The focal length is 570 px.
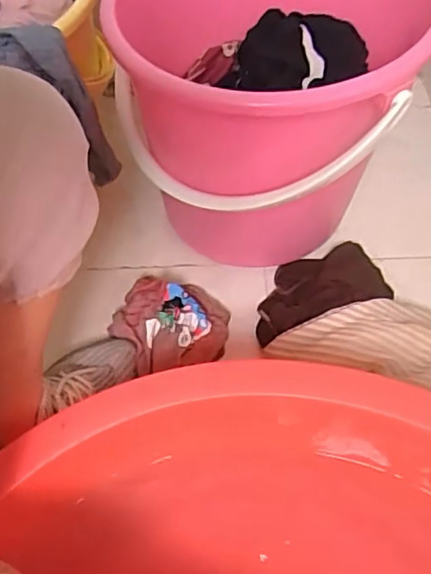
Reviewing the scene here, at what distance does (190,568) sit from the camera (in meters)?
0.57

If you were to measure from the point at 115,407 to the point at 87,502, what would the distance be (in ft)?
0.40

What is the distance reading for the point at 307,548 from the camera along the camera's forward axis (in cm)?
57.6

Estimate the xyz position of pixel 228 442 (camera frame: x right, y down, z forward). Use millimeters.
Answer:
(11, 159, 583)

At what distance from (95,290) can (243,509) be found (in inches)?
14.27

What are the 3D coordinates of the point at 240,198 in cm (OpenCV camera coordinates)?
(2.5, -9.3, 61.0)

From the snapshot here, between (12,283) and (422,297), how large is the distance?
1.883ft

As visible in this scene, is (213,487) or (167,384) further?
(213,487)

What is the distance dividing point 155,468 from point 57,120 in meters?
0.36

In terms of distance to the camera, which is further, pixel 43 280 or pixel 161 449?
pixel 161 449

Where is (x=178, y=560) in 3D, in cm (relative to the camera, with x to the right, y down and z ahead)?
(-3.9, 27.8, 57.2)

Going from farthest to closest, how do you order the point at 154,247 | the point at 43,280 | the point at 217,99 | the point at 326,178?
the point at 154,247 > the point at 326,178 > the point at 217,99 > the point at 43,280

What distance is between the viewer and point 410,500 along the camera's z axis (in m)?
0.56

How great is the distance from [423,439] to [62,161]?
1.266 ft

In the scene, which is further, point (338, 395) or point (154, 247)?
point (154, 247)

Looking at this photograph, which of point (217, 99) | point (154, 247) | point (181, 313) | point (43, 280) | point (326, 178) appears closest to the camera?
point (43, 280)

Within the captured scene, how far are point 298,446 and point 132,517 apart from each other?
0.600 feet

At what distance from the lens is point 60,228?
0.40m

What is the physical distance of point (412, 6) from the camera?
0.78 metres

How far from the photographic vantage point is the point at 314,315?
70.5 centimetres

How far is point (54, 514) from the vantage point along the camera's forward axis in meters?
0.55

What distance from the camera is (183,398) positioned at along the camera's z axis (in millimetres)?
523

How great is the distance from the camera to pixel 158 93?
53.9cm
